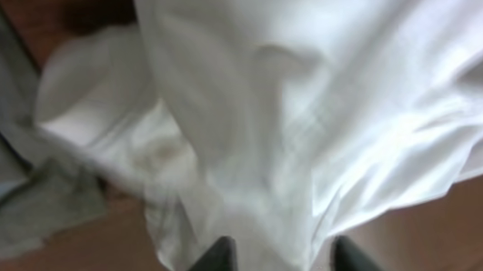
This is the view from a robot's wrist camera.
Input: Lateral shift needed to align the end effector with the white cloth @ (293, 109)? Use meters. Answer in JSON. Positive means left.
Output: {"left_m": -0.005}
Input: From the fingertips, how far forward (along the gripper axis) is the white cloth @ (293, 109)? Use meters. Answer in JSON.
Output: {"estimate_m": 0.071}
Input: up or down, end-effector frame, gripper line to the white cloth @ (293, 109), how far
Use meters. Answer in JSON. Use signs: + is down.
Output: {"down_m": -0.023}
